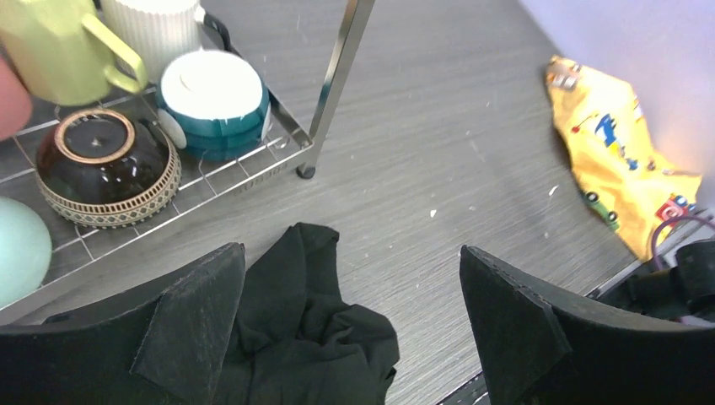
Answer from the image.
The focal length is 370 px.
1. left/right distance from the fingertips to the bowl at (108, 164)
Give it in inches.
left 7.6 in
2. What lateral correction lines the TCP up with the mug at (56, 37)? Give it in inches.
left 9.5 in
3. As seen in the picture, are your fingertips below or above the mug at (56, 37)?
below
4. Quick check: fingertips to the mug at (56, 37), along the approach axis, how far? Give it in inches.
8.2 in
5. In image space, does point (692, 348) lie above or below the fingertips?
below
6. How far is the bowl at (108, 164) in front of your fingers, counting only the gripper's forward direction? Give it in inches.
4.9 in
